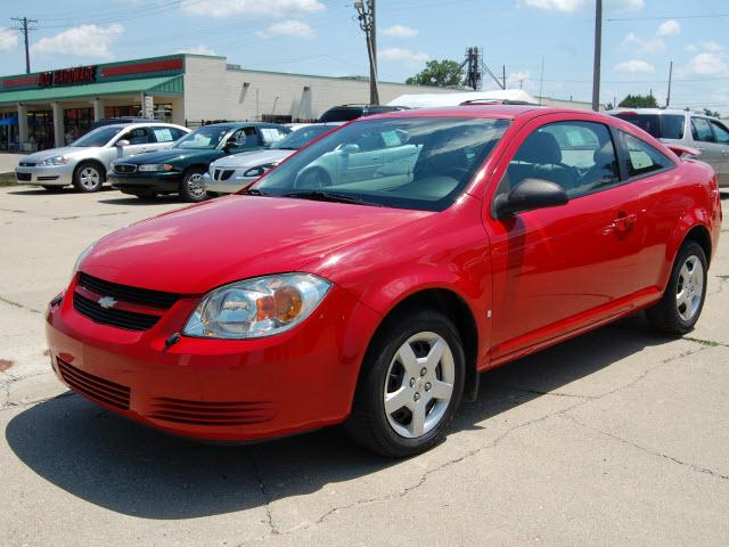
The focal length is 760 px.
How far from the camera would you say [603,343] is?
5.45 meters

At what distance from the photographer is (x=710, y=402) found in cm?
426

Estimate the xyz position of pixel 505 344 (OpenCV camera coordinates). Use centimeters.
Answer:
(73, 37, 391)

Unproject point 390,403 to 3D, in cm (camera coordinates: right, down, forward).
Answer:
(11, 57, 333)

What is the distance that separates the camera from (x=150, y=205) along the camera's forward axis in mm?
14406

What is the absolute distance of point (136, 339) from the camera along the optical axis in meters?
3.04

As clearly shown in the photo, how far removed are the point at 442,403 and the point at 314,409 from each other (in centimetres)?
79

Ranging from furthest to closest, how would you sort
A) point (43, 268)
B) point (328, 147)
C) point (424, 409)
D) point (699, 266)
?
point (43, 268) > point (699, 266) > point (328, 147) > point (424, 409)

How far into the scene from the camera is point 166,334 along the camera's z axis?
2988mm

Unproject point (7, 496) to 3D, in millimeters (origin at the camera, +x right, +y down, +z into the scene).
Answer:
(-1481, 923, 3143)

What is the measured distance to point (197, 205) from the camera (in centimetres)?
436

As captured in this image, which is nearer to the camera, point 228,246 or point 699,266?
point 228,246

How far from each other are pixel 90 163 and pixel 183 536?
15585 millimetres

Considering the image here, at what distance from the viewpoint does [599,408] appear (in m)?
4.16

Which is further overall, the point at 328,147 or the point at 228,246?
the point at 328,147

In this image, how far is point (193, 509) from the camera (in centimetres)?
304

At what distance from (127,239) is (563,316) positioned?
93.5 inches

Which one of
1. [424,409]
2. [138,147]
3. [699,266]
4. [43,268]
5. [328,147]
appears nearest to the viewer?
[424,409]

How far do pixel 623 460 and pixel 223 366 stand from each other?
1.91m

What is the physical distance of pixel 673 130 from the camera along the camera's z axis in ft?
46.4

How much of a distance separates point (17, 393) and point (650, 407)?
3591 mm

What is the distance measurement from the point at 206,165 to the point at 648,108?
28.0 feet

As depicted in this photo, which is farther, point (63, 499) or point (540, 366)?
point (540, 366)
